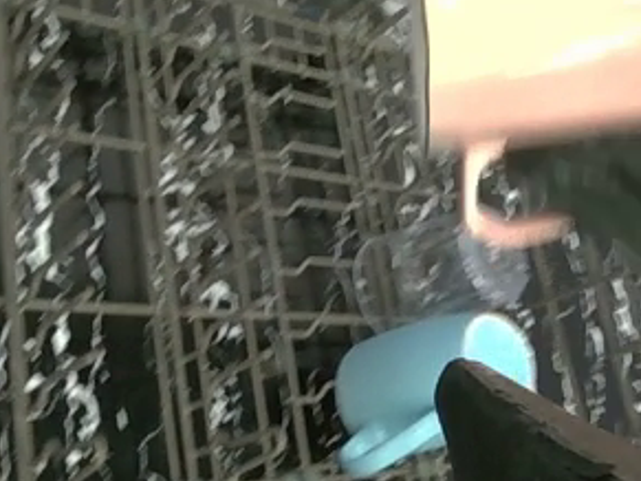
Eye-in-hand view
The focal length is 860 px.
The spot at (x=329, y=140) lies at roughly 28 inches from the camera.
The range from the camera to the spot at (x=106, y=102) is 23 inches.
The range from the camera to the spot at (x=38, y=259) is 20 inches.
